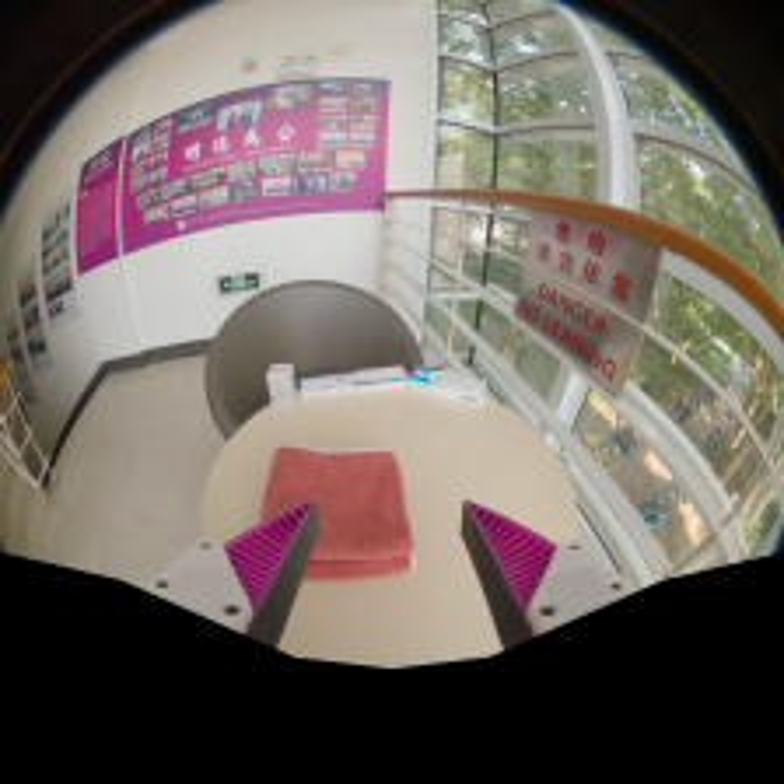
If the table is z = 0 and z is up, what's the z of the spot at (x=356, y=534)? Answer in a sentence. It's 4.3 cm up.
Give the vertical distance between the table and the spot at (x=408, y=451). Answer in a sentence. It's 0.0 cm up.
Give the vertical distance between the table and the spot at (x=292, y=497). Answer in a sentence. It's 3.8 cm up.
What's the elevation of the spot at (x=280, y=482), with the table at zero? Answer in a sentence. Its height is 4.2 cm.
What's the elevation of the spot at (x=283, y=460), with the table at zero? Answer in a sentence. It's 4.7 cm up.
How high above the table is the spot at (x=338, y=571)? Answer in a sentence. Its height is 1.6 cm.
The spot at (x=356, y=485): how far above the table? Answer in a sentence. Its height is 3.7 cm.
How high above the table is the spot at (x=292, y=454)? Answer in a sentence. Its height is 4.6 cm.
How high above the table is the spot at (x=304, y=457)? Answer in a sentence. Its height is 4.4 cm.
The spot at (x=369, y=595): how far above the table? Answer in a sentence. It's 0.0 cm up.
